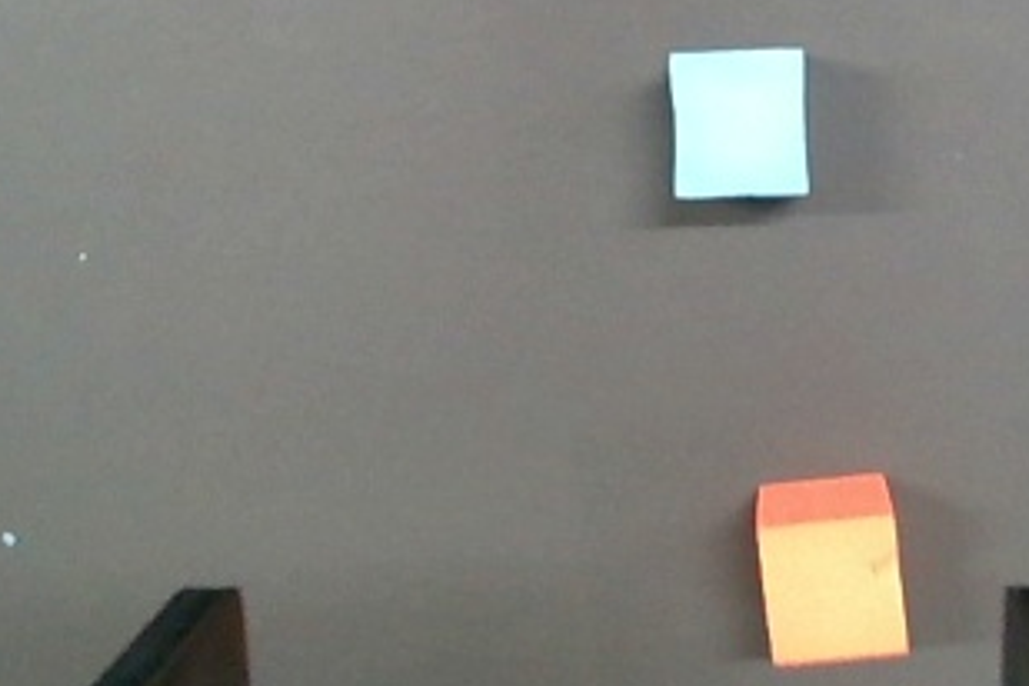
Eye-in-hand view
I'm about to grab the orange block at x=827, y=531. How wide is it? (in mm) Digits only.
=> 58
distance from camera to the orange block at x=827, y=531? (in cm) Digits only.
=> 55.9
